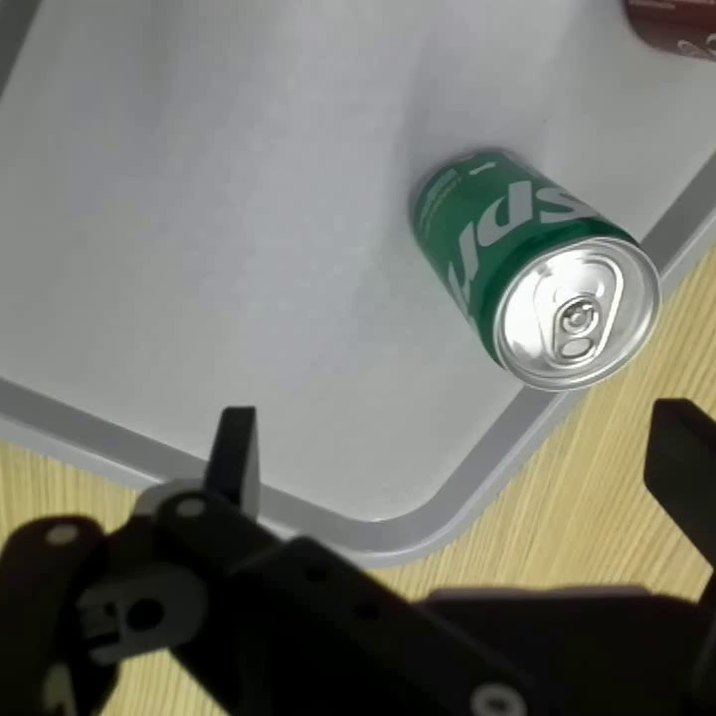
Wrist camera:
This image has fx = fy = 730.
the silver lid at [577, 314] breadth (centimetres): 5.3
the green Sprite can measured width (centimetres): 5.2
